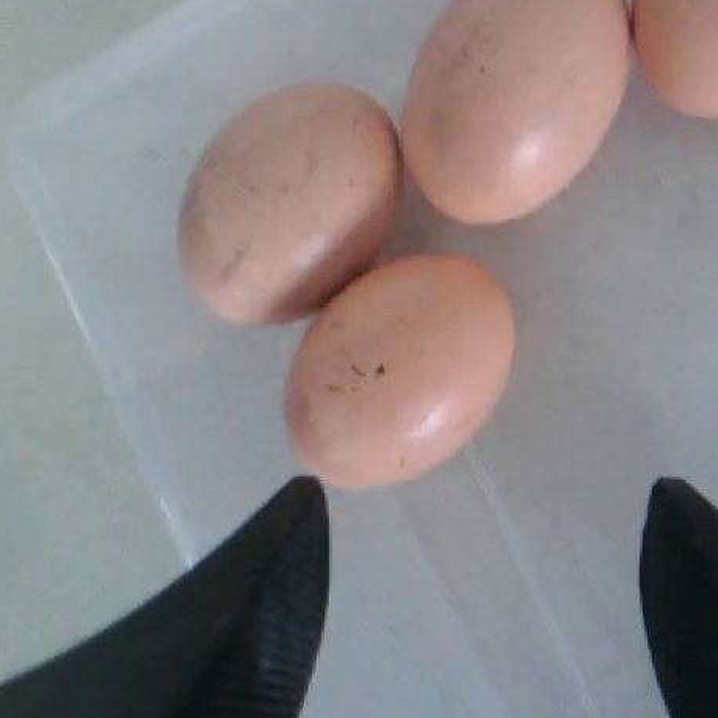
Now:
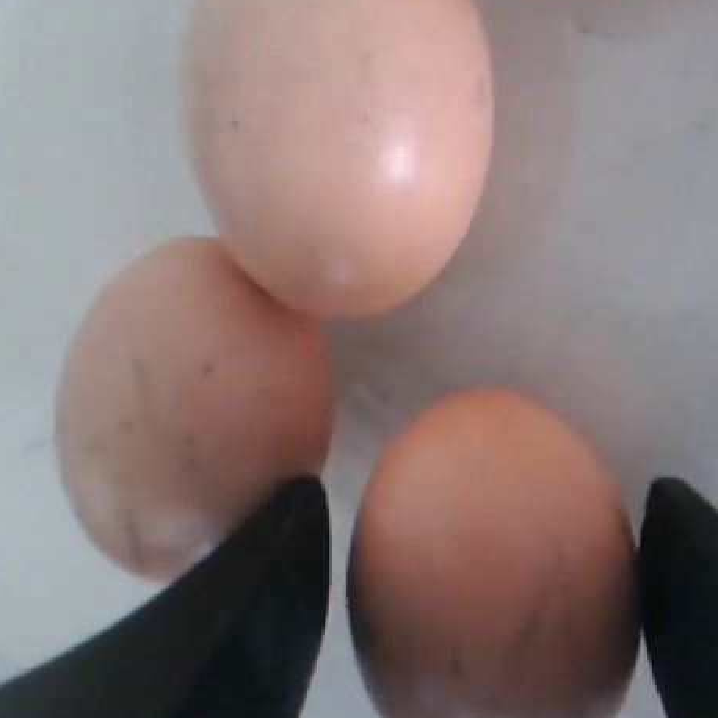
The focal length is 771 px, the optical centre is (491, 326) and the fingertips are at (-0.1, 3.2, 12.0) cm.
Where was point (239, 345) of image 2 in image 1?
[373, 182]
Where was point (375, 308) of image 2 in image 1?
[466, 218]
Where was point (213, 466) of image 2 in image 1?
[320, 244]
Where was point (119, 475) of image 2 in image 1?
[257, 214]
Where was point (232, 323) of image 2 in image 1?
[376, 166]
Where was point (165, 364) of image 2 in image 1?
[328, 164]
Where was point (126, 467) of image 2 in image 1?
[266, 212]
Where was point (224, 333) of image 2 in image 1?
[370, 168]
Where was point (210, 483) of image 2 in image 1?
[312, 253]
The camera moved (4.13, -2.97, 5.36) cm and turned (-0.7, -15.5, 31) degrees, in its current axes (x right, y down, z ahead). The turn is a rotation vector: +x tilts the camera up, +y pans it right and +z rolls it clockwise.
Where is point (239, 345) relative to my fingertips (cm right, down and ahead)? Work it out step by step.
In image 1: (373, 182)
Lens distortion: small
Without the rotation = (373, 182) rotated by (0.7, 15.5, -31) degrees = (514, 201)
Parallax in x = 514 - 239 = 275 px
Pixels from centre = 514 - 491 = 23 px
Depth = (focal length * move right - pixels from centre * move ahead) / parallax = (771 * 4.13 - 23 * 5.36) / 275 = (3184.23 - 123.28) / 275 = 3060.95 / 275 = 11.1 cm
Right of the camera = (x - centre x) * depth / focal length = (239 - 491) * 11.1 / 771 = -3.6 cm
Down from the camera = (y - centre y) * depth / focal length = (345 - 326) * 11.1 / 771 = 0.3 cm
Offset = (right, down, depth) - fingertips = (-3.6, 0.3, 11.1) - (-0.1, 3.2, 12.0) = (-3.5, -2.9, -0.9) cm
Would closing now pinch that exact spot? no
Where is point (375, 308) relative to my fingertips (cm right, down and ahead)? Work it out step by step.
In image 1: (466, 218)
Lens distortion: small
Without the rotation = (466, 218) rotated by (0.7, 15.5, -31) degrees = (611, 180)
Parallax in x = 611 - 375 = 236 px
Pixels from centre = 611 - 491 = 120 px
Depth = (focal length * move right - pixels from centre * move ahead) / parallax = (771 * 4.13 - 120 * 5.36) / 236 = (3184.23 - 643.2) / 236 = 2541.03 / 236 = 10.8 cm
Right of the camera = (x - centre x) * depth / focal length = (375 - 491) * 10.8 / 771 = -1.6 cm
Down from the camera = (y - centre y) * depth / focal length = (308 - 326) * 10.8 / 771 = -0.3 cm
Offset = (right, down, depth) - fingertips = (-1.6, -0.3, 10.8) - (-0.1, 3.2, 12.0) = (-1.5, -3.5, -1.2) cm
Would closing now pinch that exact spot? no
